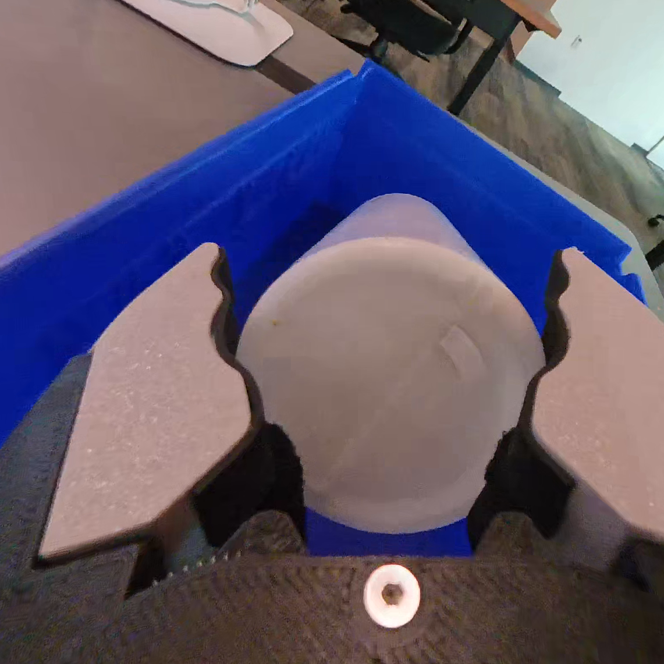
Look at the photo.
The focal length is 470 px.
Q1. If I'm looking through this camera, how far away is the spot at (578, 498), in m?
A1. 0.064 metres

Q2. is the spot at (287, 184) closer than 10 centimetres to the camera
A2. no

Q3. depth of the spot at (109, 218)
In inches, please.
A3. 5.1 inches

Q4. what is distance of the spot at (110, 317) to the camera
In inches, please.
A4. 6.3 inches

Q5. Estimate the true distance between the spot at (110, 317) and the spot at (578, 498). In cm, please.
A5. 14.3 centimetres

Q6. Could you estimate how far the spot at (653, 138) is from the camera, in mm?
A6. 3966 millimetres

